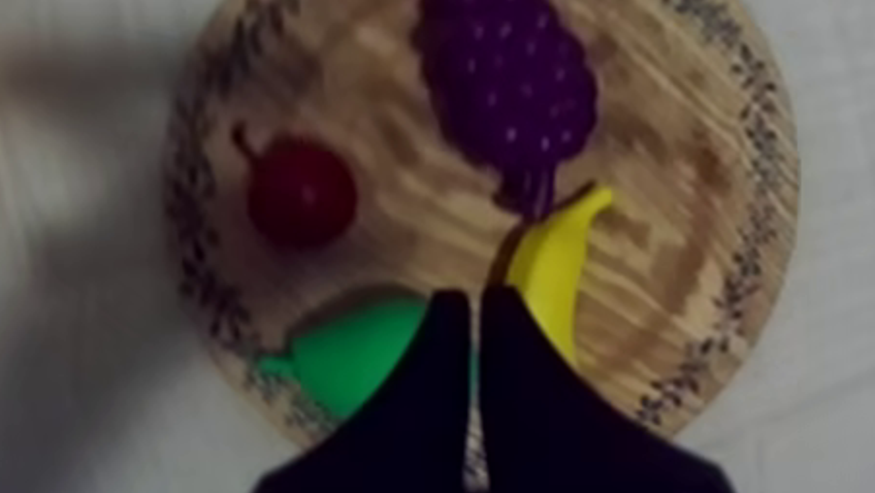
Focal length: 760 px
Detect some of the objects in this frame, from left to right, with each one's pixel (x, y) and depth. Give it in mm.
1. red toy cherry: [301, 195], 318 mm
2. green toy vegetable: [342, 361], 314 mm
3. yellow toy banana: [546, 264], 341 mm

